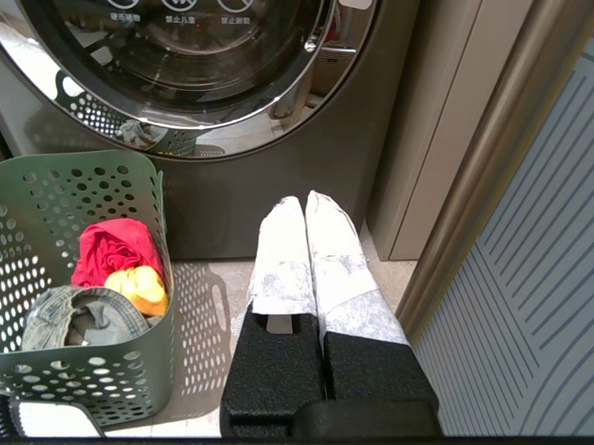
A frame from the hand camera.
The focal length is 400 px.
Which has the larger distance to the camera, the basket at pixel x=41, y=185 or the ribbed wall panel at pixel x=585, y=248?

The basket is deeper.

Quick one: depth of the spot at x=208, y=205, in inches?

About 29.6 inches from the camera.

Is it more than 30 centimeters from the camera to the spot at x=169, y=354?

Yes.

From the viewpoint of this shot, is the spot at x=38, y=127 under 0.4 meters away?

No.

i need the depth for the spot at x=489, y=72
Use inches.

I'd estimate 24.0 inches.

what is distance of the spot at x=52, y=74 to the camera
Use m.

It's about 0.539 meters away.

